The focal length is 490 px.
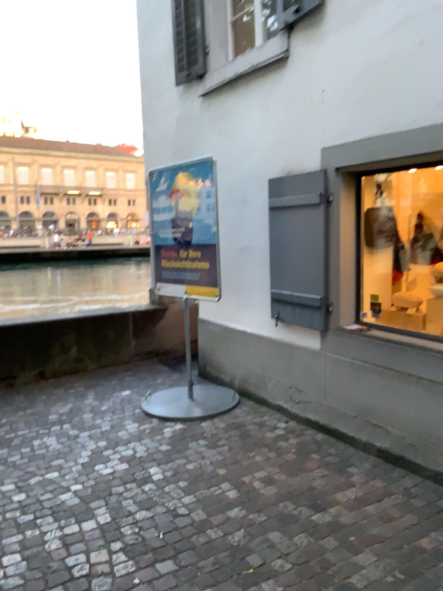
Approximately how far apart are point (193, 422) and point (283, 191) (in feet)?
6.89

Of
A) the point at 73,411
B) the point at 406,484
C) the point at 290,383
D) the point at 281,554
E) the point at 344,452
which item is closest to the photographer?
the point at 281,554

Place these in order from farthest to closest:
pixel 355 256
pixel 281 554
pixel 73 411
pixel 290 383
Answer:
1. pixel 73 411
2. pixel 290 383
3. pixel 355 256
4. pixel 281 554

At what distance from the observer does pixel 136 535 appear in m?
2.58

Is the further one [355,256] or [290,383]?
[290,383]

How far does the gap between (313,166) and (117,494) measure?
268 centimetres

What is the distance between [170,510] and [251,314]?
7.37ft

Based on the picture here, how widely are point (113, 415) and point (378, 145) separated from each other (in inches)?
126

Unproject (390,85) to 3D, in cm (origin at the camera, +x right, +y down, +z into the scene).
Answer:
(107, -129, 312)

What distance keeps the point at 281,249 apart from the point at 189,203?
100 centimetres

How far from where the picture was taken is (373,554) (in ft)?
7.80

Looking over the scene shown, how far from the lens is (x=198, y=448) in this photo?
3701 millimetres

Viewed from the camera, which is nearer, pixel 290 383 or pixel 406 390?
pixel 406 390

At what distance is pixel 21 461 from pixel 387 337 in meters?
2.80

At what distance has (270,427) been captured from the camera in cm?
407

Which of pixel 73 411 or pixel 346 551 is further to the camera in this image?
pixel 73 411

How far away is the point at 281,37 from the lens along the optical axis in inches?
156

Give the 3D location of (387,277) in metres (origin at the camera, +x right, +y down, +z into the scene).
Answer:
(1.38, -0.10, 4.07)

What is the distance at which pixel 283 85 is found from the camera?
4.03 meters

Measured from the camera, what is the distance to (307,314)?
13.0ft

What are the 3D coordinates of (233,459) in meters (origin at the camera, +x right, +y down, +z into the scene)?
(0.09, 1.20, 3.47)

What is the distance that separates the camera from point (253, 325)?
4684 millimetres

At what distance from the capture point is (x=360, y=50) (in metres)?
3.31
